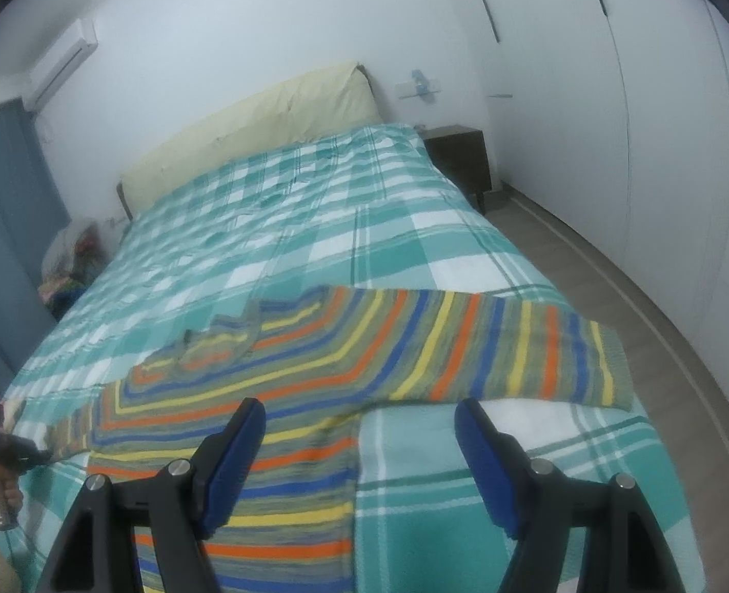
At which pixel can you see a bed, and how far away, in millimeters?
(405, 255), 419 millimeters

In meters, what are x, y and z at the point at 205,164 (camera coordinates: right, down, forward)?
(-0.846, -0.726, 1.426)

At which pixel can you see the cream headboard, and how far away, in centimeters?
[251, 121], 136.9 centimeters

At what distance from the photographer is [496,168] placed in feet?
5.496

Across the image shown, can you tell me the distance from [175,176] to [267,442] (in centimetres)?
175.8

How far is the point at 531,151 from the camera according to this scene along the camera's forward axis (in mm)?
1212

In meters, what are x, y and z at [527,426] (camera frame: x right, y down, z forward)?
(0.120, 0.093, 0.193)

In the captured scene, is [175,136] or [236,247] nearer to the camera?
[236,247]

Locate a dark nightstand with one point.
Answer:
[461, 157]

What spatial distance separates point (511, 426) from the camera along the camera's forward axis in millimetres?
199

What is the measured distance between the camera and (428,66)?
137.5 cm

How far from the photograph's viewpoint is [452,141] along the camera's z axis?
1.319 m

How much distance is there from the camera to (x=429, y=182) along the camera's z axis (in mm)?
720

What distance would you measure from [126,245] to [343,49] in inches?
64.24

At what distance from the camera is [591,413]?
0.181 metres

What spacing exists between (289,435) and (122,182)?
7.068 ft

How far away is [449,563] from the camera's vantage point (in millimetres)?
134

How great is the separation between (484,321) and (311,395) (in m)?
0.177

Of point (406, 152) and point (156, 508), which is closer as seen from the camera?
point (156, 508)

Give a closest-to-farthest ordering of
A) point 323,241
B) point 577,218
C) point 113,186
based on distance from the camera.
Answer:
point 323,241 → point 577,218 → point 113,186
